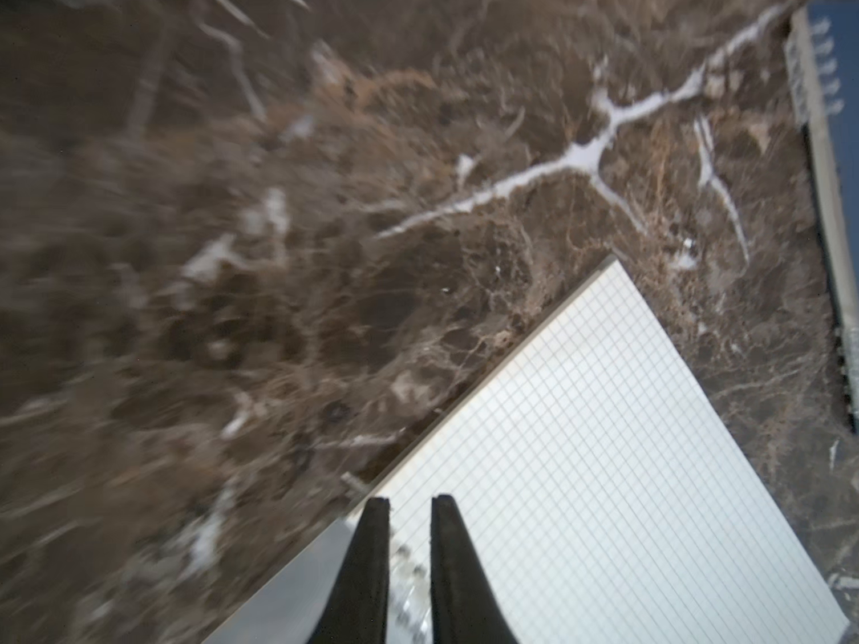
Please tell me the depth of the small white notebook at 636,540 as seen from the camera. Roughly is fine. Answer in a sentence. The small white notebook at 636,540 sits about 17cm away.
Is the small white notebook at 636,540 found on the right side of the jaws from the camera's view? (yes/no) Yes
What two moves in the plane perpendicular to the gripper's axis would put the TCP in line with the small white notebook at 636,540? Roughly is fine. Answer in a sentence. You'd move 10cm right and 8cm down.
